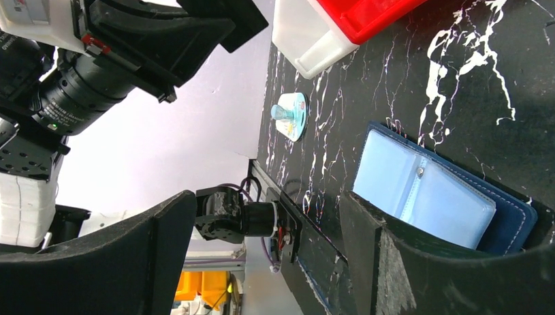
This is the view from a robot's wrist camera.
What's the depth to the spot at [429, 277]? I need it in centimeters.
6.1
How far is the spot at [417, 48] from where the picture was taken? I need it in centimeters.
23.2
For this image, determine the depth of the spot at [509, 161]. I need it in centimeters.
15.5
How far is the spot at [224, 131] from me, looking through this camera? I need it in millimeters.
777
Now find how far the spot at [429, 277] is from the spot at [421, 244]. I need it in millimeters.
17
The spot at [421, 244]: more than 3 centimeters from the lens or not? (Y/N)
Y.
